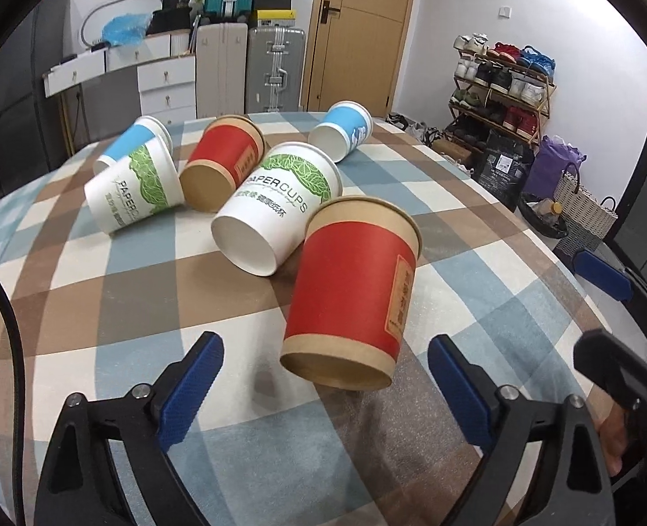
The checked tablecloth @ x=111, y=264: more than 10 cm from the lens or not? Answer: Yep.
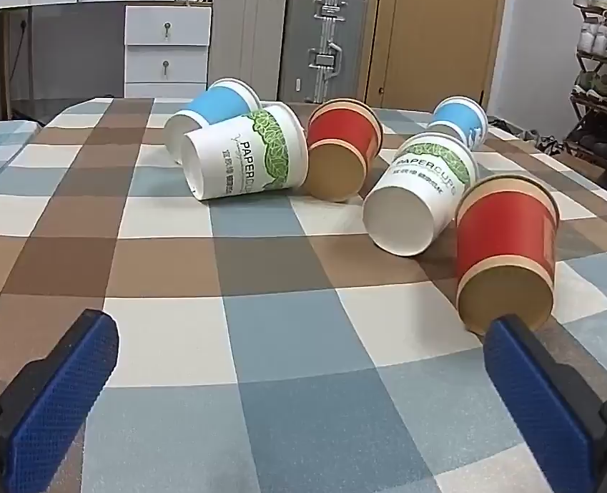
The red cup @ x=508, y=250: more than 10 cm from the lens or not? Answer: Yep.
